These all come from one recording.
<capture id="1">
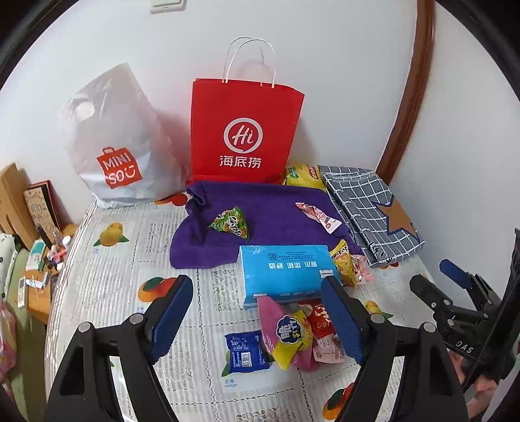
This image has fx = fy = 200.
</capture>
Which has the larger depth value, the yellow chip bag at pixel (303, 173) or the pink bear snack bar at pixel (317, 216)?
the yellow chip bag
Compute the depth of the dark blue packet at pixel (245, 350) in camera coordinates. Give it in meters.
approx. 0.232 m
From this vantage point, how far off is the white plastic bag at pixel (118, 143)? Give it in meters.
approx. 0.288 m
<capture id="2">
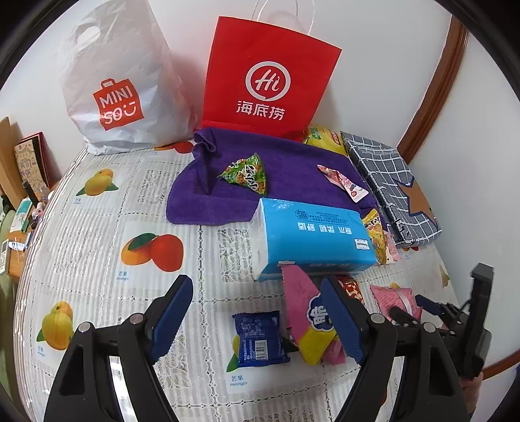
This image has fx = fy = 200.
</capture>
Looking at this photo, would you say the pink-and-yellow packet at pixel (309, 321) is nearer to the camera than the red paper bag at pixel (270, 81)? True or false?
true
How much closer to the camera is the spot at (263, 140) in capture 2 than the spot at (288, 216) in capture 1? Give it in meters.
0.070 m
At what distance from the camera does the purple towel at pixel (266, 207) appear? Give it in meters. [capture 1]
approx. 0.476 m
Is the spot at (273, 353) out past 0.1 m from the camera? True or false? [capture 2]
true
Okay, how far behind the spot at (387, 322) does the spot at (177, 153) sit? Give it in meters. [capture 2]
approx. 0.285 m
